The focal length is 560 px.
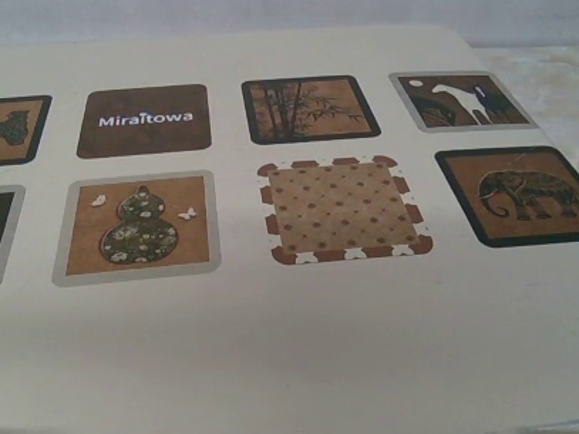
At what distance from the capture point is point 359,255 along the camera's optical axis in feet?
0.436

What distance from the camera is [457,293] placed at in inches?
4.95

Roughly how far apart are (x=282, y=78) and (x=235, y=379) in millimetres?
120

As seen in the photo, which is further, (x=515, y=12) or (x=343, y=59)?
(x=515, y=12)

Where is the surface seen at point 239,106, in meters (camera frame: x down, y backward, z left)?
(-0.035, -0.182, 0.016)

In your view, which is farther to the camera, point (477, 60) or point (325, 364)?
point (477, 60)

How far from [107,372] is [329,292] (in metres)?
0.050

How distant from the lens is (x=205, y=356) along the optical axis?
11.0cm

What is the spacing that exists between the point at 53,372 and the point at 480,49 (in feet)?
1.288

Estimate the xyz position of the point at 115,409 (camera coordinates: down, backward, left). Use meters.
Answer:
(0.036, -0.101, 0.032)

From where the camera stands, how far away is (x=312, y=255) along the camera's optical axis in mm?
132

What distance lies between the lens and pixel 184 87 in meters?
0.191

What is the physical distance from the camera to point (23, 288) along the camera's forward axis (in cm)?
12.2

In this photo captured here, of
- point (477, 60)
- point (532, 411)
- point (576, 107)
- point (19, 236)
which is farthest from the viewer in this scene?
point (576, 107)

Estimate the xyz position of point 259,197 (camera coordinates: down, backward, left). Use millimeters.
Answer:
(-5, -148, 8)

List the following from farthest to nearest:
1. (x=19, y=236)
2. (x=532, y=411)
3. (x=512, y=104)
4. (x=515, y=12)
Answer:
(x=515, y=12)
(x=512, y=104)
(x=19, y=236)
(x=532, y=411)

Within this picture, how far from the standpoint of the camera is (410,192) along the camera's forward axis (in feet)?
0.497

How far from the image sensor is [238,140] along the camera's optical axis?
16.8cm

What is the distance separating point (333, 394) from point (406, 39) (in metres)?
0.162

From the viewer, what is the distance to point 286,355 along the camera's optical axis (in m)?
0.111

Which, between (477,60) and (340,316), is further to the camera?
(477,60)

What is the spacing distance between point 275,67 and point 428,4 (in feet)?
0.935

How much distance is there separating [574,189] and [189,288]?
10.7 cm
